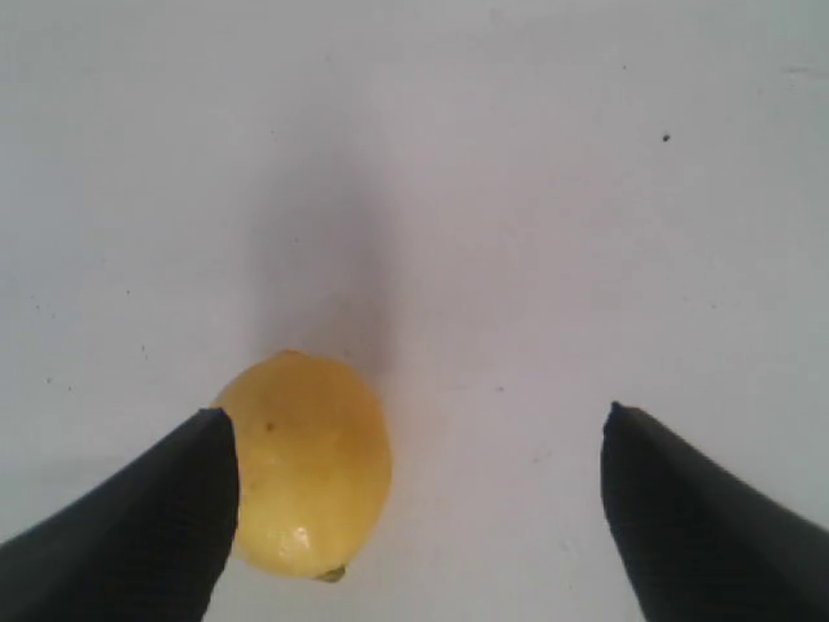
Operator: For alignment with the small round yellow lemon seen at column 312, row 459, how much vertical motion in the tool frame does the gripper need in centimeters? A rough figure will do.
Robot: down 3cm
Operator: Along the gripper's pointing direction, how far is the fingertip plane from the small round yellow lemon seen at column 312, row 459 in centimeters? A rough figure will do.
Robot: 4cm
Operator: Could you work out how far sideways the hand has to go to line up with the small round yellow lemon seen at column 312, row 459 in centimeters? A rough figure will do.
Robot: left 3cm
